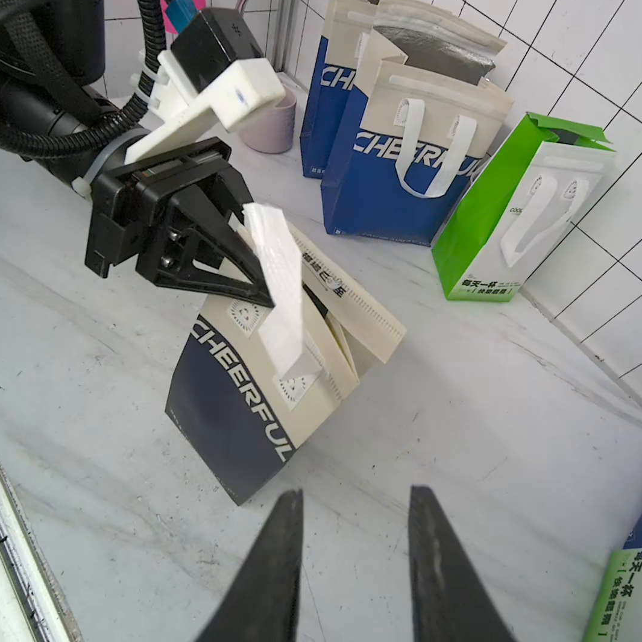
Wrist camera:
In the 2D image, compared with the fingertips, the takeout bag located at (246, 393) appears higher.
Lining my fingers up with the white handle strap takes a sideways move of 49 millimetres left.
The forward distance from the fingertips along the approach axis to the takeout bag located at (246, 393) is 181 millimetres.
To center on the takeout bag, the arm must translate left.
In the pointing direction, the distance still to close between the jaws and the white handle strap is 160 millimetres.
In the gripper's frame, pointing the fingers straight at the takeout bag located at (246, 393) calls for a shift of 89 millimetres left and 126 millimetres down.
